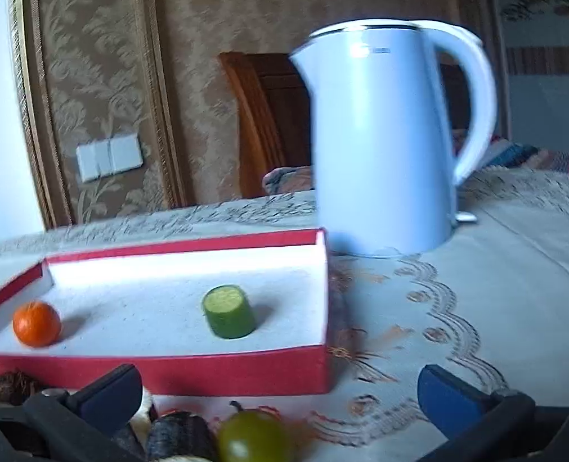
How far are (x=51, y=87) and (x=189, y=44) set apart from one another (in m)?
0.471

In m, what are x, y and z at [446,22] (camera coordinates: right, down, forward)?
(1.018, -1.343, 2.292)

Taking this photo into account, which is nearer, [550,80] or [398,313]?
[398,313]

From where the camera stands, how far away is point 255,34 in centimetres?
136.9

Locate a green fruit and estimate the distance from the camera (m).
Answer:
(254, 443), 0.159 m

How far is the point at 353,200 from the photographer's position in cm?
40.8

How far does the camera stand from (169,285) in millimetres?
387

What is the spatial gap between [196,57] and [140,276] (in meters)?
1.025

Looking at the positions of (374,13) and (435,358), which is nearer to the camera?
(435,358)

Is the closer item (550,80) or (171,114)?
(171,114)

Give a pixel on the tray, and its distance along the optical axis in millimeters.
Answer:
(235,372), 218 millimeters

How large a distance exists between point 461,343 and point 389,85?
24.4cm

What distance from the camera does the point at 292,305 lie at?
32.3 centimetres

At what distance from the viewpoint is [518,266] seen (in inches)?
13.17

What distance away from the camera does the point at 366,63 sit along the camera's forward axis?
370 millimetres

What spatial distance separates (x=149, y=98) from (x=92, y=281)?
0.823 metres

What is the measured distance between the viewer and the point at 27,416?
7.0 cm

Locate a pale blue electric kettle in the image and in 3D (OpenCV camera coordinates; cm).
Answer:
(381, 146), at (9.2, -8.1, 38.8)

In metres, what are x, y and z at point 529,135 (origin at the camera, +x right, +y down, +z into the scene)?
(2.094, -0.855, 3.100)

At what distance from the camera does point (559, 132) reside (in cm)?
287.7
